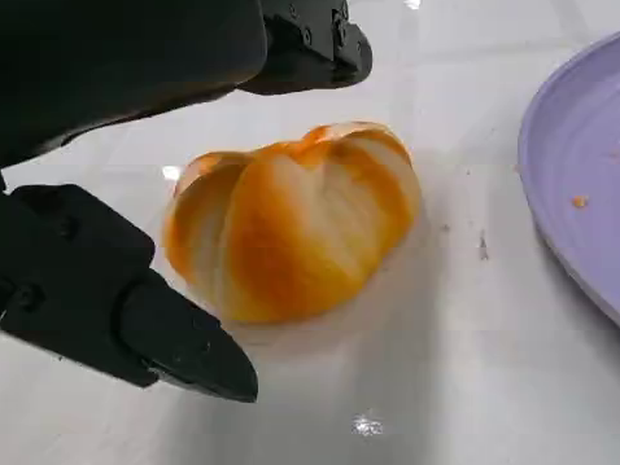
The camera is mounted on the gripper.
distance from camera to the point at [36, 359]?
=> Around 208 mm.
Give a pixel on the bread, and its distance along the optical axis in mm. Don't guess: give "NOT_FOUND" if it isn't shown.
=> [295, 220], 167 mm
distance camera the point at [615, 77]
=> Around 222 mm.
